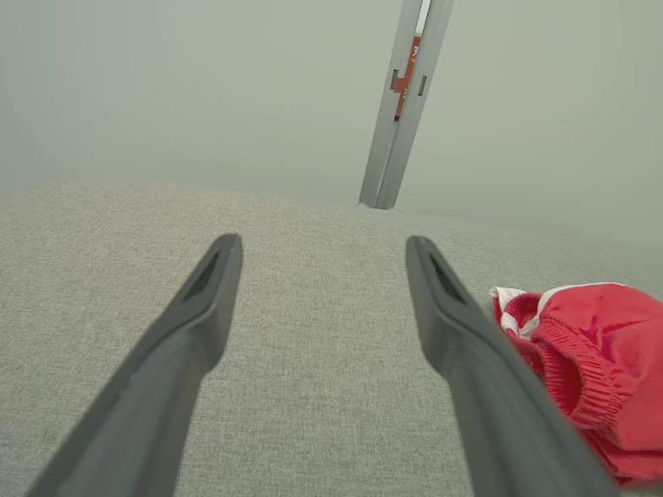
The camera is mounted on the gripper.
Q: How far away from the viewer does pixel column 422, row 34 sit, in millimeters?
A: 686 millimeters
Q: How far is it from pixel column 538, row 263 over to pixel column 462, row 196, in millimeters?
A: 418 millimeters
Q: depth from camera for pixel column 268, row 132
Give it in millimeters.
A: 743 millimeters
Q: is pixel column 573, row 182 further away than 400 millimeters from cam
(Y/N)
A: Y
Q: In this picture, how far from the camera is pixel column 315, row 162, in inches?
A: 30.8 inches
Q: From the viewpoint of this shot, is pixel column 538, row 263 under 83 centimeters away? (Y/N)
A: Y
